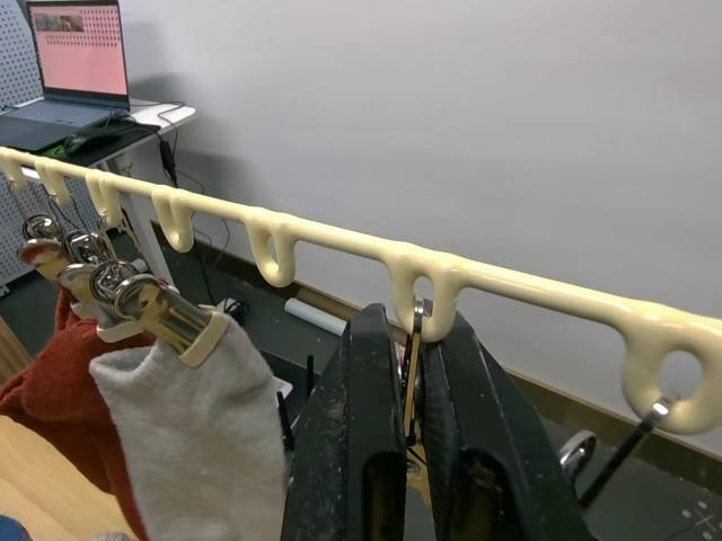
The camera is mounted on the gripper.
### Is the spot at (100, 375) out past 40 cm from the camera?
No.

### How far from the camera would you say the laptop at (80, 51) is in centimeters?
109.1 cm.

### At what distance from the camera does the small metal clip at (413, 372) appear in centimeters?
8.1 cm.

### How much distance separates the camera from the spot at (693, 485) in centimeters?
90.5 cm.

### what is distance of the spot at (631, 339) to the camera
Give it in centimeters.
7.0 cm.

